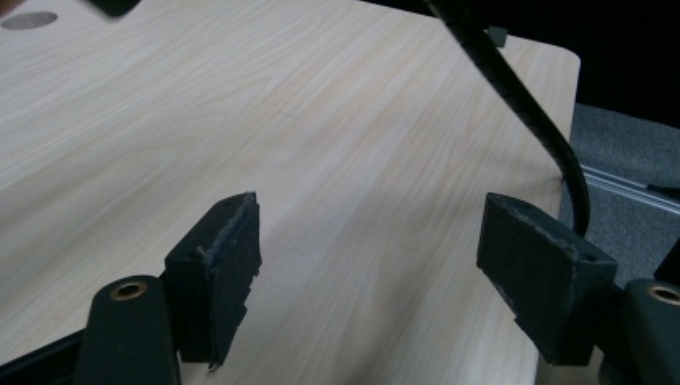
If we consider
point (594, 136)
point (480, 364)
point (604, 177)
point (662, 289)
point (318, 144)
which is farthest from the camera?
point (594, 136)

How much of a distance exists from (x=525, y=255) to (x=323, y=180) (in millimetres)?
151

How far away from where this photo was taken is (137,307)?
0.061 m

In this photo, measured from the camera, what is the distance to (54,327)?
15.4 centimetres

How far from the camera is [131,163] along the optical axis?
0.737 ft

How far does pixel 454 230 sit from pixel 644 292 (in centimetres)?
13.4

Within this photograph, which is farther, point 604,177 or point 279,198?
point 604,177

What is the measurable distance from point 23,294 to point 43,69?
229mm

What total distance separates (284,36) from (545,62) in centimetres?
25.6

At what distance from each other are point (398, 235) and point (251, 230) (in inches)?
4.59

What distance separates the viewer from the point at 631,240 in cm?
101.3

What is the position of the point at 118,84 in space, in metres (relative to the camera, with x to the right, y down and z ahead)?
(-0.181, -0.089, 0.288)

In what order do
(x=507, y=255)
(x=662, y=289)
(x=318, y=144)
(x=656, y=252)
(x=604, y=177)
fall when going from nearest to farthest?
(x=662, y=289)
(x=507, y=255)
(x=318, y=144)
(x=656, y=252)
(x=604, y=177)

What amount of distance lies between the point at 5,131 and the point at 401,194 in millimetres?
273

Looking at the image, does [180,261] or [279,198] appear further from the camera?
[279,198]

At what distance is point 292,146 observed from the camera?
24.3 centimetres

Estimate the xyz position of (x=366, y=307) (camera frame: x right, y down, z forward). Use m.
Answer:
(0.012, 0.054, 0.165)

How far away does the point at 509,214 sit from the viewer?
88mm

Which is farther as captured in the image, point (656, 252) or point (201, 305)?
point (656, 252)

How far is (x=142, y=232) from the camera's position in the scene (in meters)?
0.190

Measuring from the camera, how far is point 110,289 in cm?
6.5

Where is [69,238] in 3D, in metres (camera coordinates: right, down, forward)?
(-0.143, 0.025, 0.185)

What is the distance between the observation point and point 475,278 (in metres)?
0.178
